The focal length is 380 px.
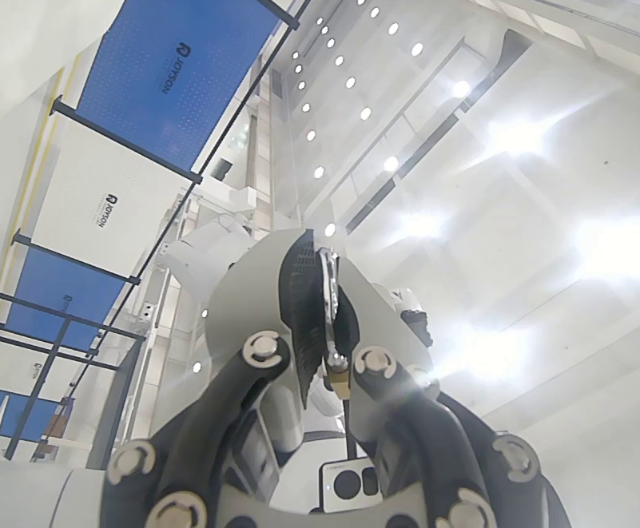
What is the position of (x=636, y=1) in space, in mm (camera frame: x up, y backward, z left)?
(3537, -4697, -4234)

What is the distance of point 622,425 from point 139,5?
554.3 cm

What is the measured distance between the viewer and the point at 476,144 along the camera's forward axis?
6331 millimetres

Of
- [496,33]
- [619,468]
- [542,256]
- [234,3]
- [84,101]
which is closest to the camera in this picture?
[234,3]

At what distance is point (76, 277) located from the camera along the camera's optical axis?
4.138 meters

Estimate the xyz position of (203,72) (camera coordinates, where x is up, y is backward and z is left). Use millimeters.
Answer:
(1389, -2792, 846)

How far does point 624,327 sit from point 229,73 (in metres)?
4.698

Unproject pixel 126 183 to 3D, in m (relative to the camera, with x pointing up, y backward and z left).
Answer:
(0.711, -3.406, 1.704)

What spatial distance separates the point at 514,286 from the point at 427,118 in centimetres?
398.4

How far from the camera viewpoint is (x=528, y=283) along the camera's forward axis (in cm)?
496.4

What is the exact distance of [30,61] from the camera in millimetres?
285

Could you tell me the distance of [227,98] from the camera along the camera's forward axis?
9.561 feet

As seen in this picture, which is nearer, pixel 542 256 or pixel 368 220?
pixel 542 256

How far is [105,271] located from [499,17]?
7.769m

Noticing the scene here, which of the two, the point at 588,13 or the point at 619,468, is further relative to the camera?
the point at 588,13

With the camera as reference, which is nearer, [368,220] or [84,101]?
[84,101]

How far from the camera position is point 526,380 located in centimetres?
461.1

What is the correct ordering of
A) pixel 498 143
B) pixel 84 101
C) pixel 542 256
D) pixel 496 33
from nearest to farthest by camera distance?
pixel 84 101 < pixel 542 256 < pixel 498 143 < pixel 496 33

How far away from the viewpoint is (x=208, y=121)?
3025 millimetres

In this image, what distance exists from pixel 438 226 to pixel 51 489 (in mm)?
6454

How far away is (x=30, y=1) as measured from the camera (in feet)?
0.727

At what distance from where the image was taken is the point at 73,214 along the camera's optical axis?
11.854ft

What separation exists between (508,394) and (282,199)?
671.5 cm
